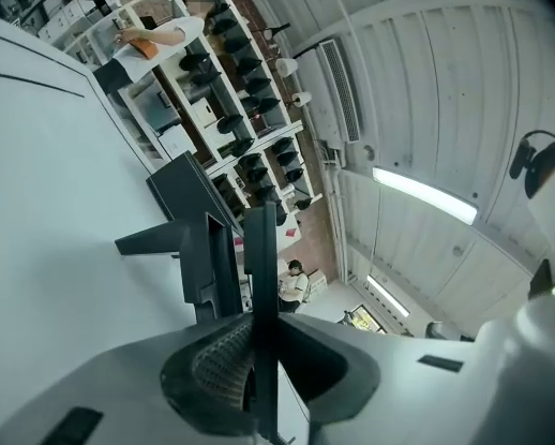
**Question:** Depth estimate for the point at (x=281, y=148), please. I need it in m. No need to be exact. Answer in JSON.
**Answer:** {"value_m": 1.7}

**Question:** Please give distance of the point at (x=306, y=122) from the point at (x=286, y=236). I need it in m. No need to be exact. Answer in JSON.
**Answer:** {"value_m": 1.9}

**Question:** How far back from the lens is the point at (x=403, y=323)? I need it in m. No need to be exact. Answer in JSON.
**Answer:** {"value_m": 3.3}

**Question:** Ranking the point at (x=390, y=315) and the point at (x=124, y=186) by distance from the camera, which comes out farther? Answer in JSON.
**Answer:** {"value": "point at (x=390, y=315)"}

